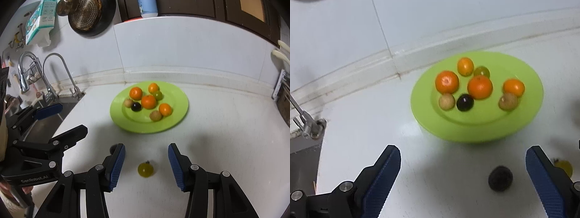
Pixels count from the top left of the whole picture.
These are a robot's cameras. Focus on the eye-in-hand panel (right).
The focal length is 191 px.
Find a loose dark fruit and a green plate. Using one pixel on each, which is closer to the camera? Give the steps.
Loose dark fruit: pixel (500, 178), depth: about 18.9 cm
Green plate: pixel (524, 109), depth: about 26.6 cm
Comparison: 18.9 < 26.6
Closer to the camera: loose dark fruit
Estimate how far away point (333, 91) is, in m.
0.368
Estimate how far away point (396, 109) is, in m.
0.325
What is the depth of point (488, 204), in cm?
18.9
